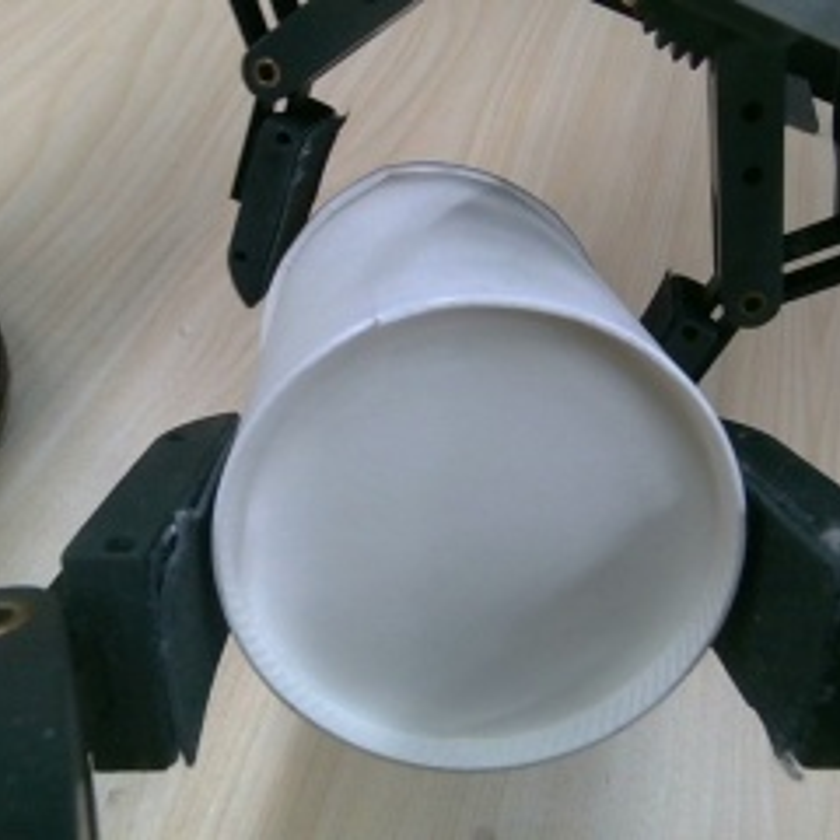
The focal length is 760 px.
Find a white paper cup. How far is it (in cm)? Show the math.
Position in the image: (481, 505)
Edges: (247, 651), (642, 333)
Apparent span = √((642 - 247)² + (651 - 333)²) = 507 px
Real span ≈ 5.1 cm
Distance = focal length × real span / apparent span = 760 × 5.1 / 507 = 7.6 cm
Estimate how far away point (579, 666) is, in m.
0.082
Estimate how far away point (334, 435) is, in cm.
7.5
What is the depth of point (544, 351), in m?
0.073
